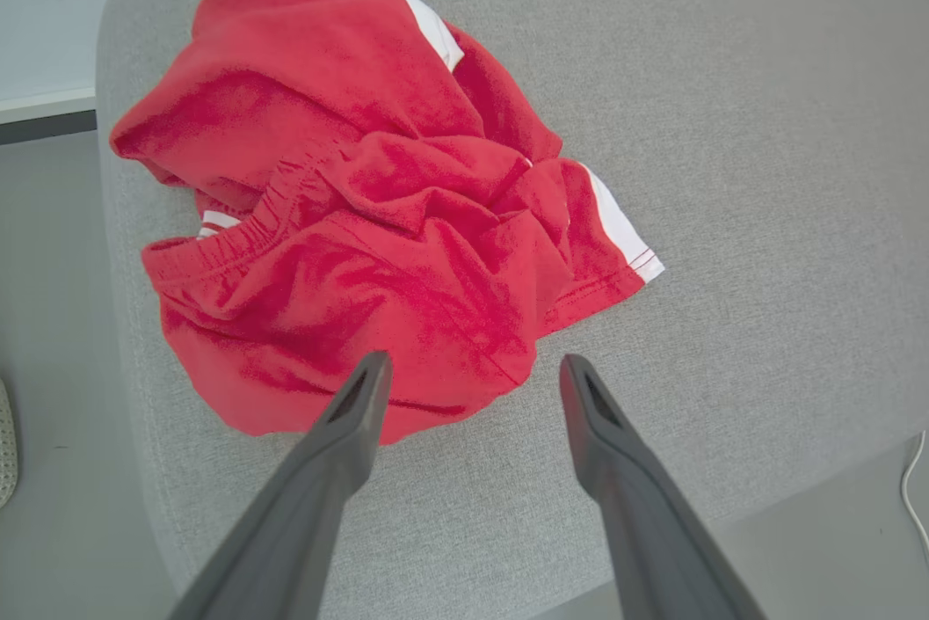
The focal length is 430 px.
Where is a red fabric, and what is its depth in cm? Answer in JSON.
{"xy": [420, 249], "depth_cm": 14.6}
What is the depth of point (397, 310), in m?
0.147
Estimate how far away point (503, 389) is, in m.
0.159
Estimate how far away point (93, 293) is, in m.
0.502
